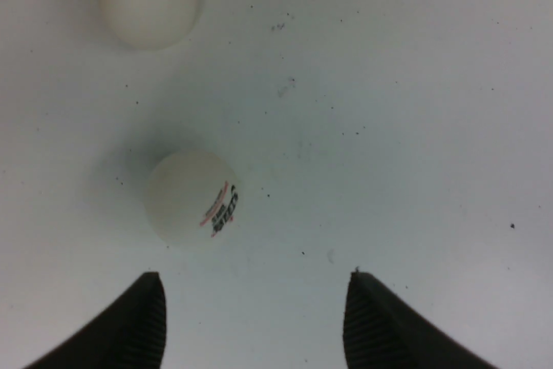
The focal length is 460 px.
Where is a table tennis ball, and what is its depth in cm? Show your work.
Location: (192, 188)
Endpoints: (145, 199), (240, 199)
Span in the image = 240 - 145 = 95 px
True span: about 4.2 cm
Distance = focal length * true span / span in the image = 460 * 4.2 / 95 = 20.3 cm
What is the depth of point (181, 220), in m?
0.203
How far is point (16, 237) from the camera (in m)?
0.190
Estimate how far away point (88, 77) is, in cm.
20.4
